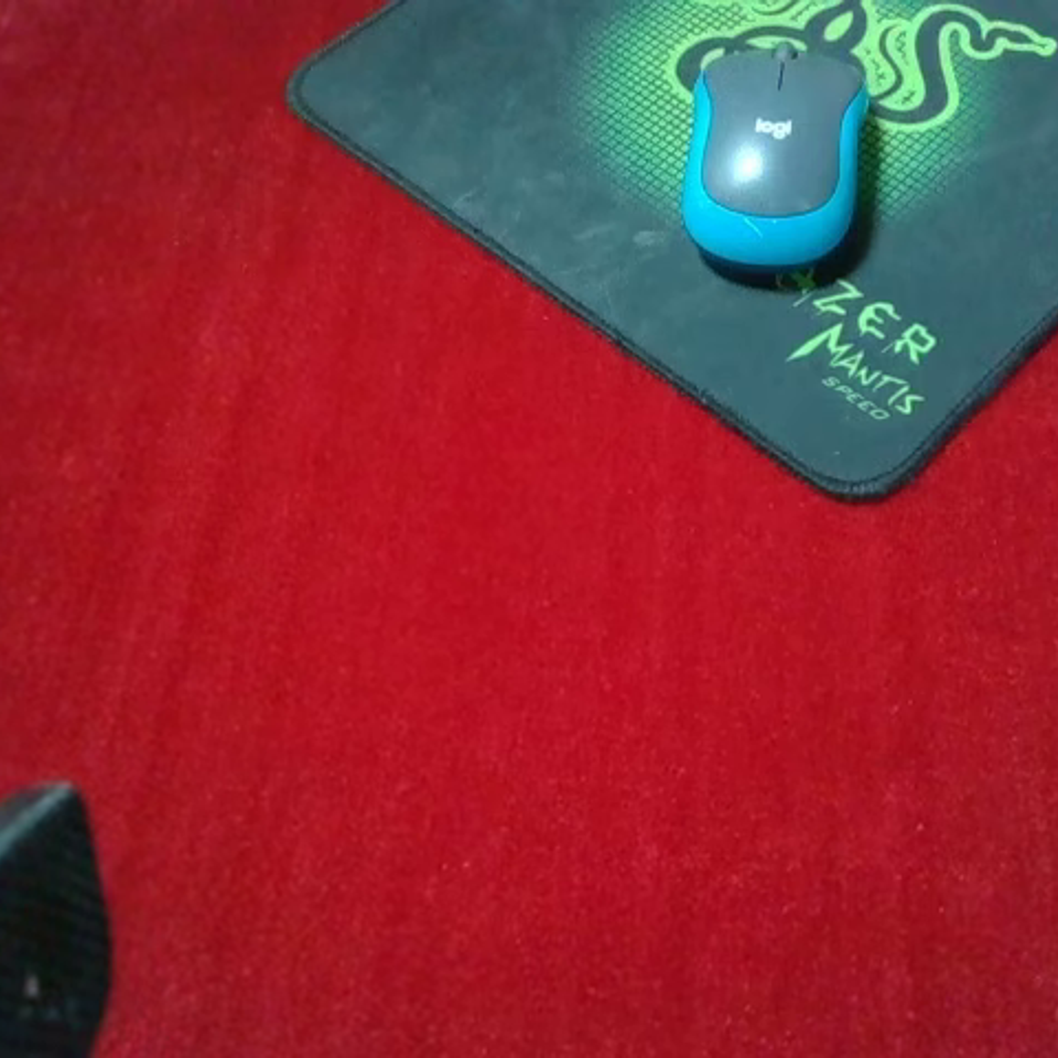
| the mouse width (real) | 0.05 meters. |
| the mouse z distance from camera | 0.42 meters. |
